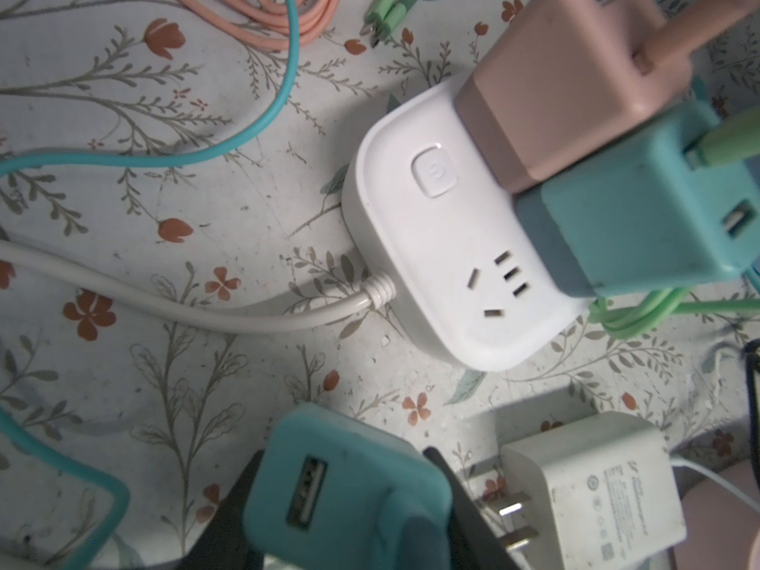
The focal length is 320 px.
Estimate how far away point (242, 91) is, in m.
0.134
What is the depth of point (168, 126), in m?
0.127
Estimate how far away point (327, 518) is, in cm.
6.4
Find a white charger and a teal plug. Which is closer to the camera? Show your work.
White charger: at (588, 476), depth ≈ 12.0 cm
Teal plug: at (348, 505), depth ≈ 6.5 cm
Comparison: 6.5 < 12.0
Answer: teal plug
